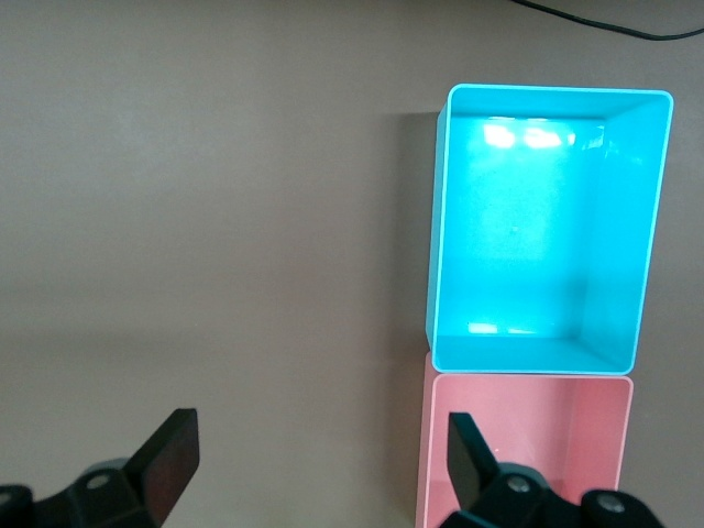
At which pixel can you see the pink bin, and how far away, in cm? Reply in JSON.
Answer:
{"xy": [594, 441], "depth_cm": 56.6}

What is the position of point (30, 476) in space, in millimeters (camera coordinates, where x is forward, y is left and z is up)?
(624, 479, -312)

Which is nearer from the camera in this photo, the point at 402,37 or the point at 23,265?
the point at 402,37

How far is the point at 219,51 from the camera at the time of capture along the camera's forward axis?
1.727 feet

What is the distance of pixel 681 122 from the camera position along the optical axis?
1.789 feet

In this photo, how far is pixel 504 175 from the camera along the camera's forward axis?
1.829 ft

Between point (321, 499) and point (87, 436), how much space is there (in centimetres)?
35.6

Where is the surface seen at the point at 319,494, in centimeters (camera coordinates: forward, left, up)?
(63.5, 5.3, -34.4)

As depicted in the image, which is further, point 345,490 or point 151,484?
point 345,490

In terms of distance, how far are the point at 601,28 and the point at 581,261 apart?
0.29 metres

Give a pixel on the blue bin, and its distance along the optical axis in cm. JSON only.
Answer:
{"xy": [440, 220], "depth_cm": 47.8}

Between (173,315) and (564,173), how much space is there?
0.56 m

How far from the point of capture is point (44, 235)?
22.19 inches

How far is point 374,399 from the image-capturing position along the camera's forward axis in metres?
0.61

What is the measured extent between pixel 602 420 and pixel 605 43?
483mm

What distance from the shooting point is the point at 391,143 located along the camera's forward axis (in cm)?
54.8

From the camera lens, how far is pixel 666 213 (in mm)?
566

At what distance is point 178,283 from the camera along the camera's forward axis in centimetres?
57.7
